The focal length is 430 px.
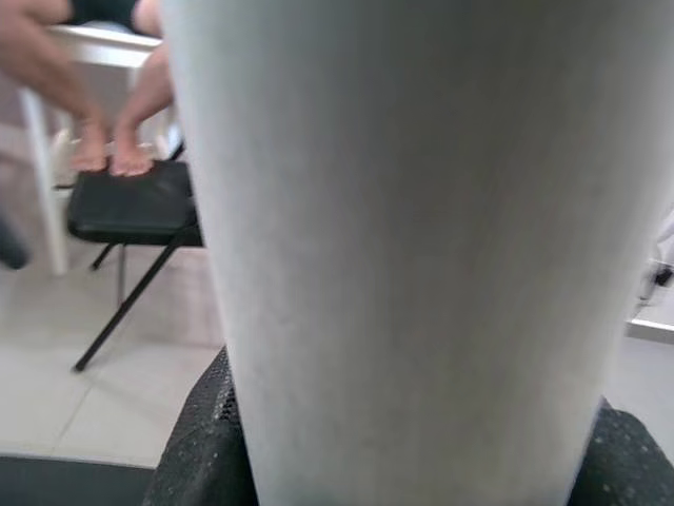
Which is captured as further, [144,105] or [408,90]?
[144,105]

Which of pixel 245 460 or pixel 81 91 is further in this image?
pixel 81 91

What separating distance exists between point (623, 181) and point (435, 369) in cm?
3.2

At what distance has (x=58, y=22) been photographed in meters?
0.91

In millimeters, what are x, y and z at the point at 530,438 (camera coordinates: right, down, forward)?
(27, 27, 60)

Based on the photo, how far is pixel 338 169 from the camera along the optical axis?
4.8 cm

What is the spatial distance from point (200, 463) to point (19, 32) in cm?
110.9

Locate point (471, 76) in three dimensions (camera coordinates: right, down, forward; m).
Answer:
(0.013, -0.018, 0.043)

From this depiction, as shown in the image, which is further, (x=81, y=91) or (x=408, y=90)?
(x=81, y=91)

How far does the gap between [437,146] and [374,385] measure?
32mm

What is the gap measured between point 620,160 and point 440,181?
2.1cm

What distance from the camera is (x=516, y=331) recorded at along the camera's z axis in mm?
53

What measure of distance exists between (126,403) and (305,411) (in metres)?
1.03

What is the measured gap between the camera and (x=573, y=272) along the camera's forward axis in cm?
5.2

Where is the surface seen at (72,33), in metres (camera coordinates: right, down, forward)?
(-0.582, -0.468, 0.909)

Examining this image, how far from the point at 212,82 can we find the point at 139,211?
912 mm

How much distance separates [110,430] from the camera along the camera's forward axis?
2.833 ft

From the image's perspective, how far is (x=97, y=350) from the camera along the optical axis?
0.99 meters

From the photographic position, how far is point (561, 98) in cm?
4.4

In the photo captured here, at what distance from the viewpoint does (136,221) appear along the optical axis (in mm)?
857

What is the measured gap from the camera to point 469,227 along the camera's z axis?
0.05 meters
